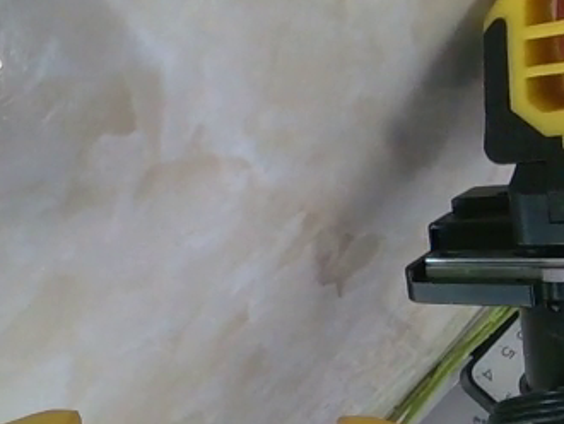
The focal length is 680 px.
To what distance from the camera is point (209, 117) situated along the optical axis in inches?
5.13

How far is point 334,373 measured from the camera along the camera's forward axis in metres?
0.329

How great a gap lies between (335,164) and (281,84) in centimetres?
4.9

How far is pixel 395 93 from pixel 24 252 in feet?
0.363

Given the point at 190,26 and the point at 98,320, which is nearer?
the point at 190,26

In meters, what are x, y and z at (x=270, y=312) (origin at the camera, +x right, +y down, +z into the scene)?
(-0.004, 0.032, 0.220)

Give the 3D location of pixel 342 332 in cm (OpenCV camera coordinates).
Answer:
(2.5, 5.2, 29.6)

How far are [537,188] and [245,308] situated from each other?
87 mm

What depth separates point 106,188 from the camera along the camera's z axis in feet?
0.396

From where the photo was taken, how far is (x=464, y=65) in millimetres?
209

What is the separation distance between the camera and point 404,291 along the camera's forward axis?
332 millimetres

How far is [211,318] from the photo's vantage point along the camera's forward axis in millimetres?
189

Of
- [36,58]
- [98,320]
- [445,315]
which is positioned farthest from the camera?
[445,315]

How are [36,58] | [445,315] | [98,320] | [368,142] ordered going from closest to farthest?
[36,58] < [98,320] < [368,142] < [445,315]

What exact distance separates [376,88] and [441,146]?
0.234ft

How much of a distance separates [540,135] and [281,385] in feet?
0.508

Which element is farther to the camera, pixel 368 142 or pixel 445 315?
pixel 445 315

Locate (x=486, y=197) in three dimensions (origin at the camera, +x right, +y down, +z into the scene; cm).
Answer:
(6.2, -0.5, 21.3)

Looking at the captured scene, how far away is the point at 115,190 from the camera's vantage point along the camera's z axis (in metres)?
0.123

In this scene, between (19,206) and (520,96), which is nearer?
(19,206)

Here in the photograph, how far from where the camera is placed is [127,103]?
0.365 ft

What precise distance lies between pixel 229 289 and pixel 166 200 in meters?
0.055

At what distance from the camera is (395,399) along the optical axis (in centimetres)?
51.1
